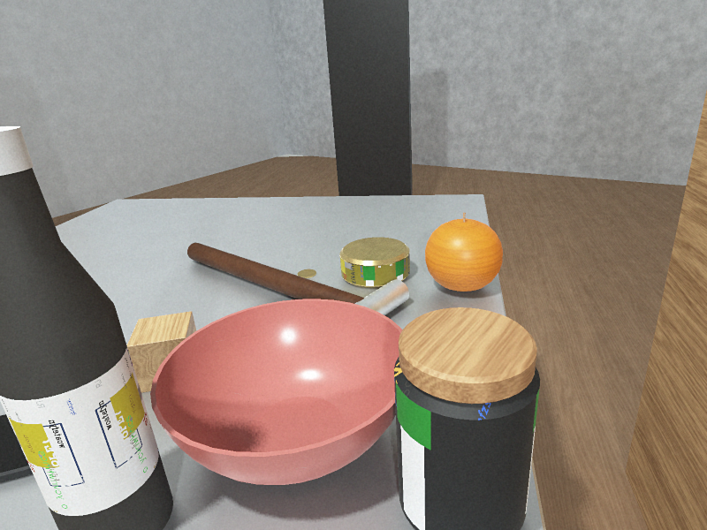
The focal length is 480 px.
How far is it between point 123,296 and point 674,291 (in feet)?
2.961

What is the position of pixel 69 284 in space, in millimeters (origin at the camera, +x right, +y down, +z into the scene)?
(-132, 9, 222)

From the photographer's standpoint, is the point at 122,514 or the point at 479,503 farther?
the point at 122,514

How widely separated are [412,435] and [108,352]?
6.16 inches

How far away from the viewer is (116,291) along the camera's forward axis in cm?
59.9

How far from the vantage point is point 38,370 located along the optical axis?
21.4 centimetres

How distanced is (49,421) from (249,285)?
1.204 feet

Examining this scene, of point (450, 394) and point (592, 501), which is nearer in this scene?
point (450, 394)

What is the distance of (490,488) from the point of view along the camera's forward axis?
0.234 metres

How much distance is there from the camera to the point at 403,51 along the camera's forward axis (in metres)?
2.233

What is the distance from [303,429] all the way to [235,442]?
0.048 metres

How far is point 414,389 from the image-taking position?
0.763 feet

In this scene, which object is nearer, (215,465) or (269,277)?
(215,465)

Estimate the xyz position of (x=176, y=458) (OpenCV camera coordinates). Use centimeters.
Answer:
(-12.4, 13.5, 33.6)

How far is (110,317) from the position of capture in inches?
9.39

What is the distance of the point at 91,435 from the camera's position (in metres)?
0.236

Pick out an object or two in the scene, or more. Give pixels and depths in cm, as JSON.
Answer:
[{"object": "jar", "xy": [465, 420], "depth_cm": 21.7}, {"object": "bowl", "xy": [280, 389], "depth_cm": 38.7}, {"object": "can", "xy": [375, 261], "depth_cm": 54.4}, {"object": "hammer", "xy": [296, 283], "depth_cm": 53.1}]

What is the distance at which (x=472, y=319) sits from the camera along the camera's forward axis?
0.258 meters
